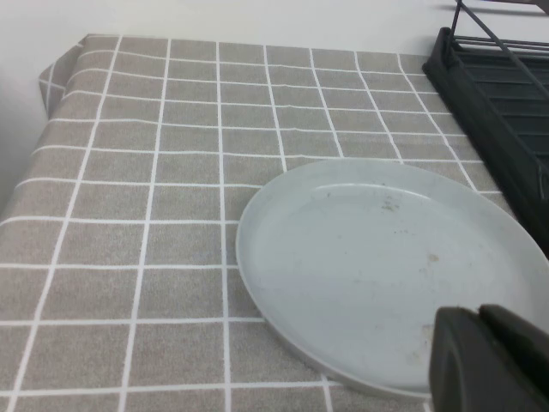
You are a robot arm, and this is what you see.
So how far away from us is the spot at pixel x=135, y=46 in this picture, in inches? Return JSON.
=> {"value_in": 21.3}
Give me the range from the camera to the spot at pixel x=89, y=304. Report lengths in inches. Return JSON.
=> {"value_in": 11.2}
Need depth of the spot at pixel x=114, y=97 from the camera. Report lengths in inches. Return JSON.
=> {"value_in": 18.0}
Check: the spot at pixel x=36, y=383 nearer than 6 inches to camera? Return JSON.
=> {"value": false}
Quick one: the spot at pixel x=263, y=35 or the spot at pixel x=51, y=226, which is farther out from the camera? Return JSON.
=> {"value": "spot at pixel x=263, y=35"}
Taking depth into account, what's the distance between the spot at pixel x=114, y=97 and the spot at pixel x=51, y=226, in inches? Return JSON.
=> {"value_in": 6.7}
What's the distance between the spot at pixel x=36, y=383 and the spot at pixel x=135, y=46, in inches? Return JSON.
=> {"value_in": 15.3}
